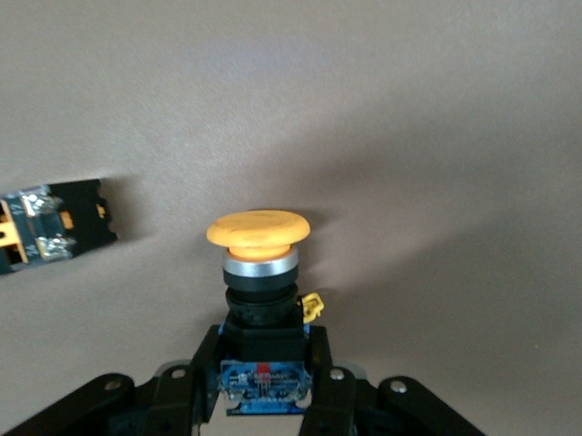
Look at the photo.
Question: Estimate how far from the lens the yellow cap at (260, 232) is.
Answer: About 12.9 centimetres from the camera.

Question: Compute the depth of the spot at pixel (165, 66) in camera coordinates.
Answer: Around 14.8 centimetres.

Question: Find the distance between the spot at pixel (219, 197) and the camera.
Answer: Depth: 15.6 centimetres.

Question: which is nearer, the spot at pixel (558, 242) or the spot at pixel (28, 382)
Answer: The nearer one is the spot at pixel (558, 242).

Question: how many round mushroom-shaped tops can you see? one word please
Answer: one

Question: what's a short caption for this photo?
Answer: robot gripper holding a push button

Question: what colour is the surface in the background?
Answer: greyish beige

